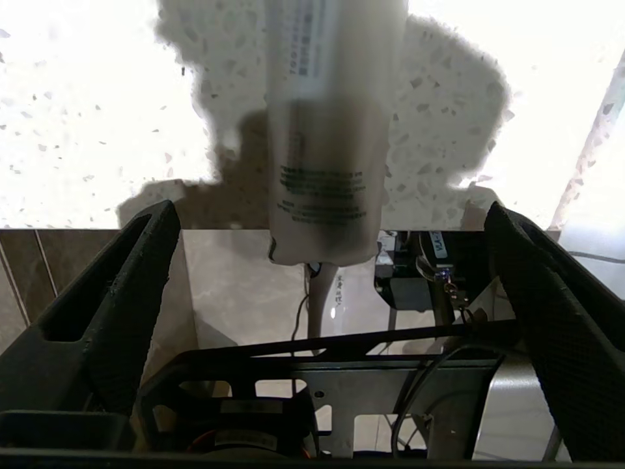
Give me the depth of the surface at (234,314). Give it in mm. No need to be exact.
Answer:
1229mm.
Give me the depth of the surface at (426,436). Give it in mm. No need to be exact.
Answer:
299mm.
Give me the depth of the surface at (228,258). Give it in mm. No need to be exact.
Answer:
1127mm.
